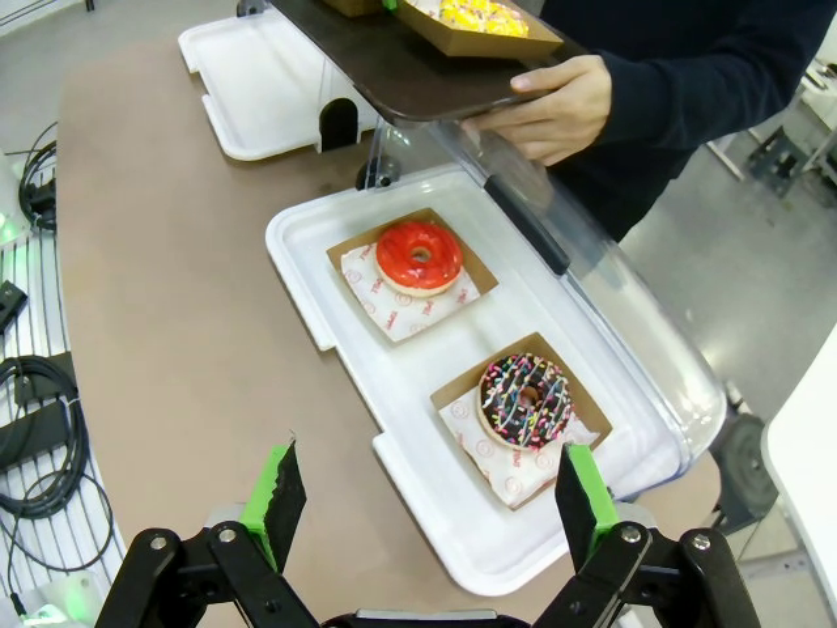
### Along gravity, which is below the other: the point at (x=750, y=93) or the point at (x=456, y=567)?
Of the point at (x=750, y=93) and the point at (x=456, y=567), the point at (x=456, y=567) is lower.

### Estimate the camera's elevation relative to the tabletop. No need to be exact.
The camera is 43 centimetres above the tabletop.

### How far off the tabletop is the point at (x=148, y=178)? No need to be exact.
Relative to the tabletop, the height of the point at (x=148, y=178) is 0 centimetres.

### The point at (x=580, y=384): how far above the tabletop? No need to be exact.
Measured up from the tabletop, the point at (x=580, y=384) is at 4 centimetres.

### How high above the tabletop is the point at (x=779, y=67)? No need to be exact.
The point at (x=779, y=67) is 33 centimetres above the tabletop.

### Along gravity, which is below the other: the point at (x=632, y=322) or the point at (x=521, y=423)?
Of the point at (x=632, y=322) and the point at (x=521, y=423), the point at (x=521, y=423) is lower.

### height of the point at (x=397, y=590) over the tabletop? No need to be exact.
The point at (x=397, y=590) is 0 centimetres above the tabletop.

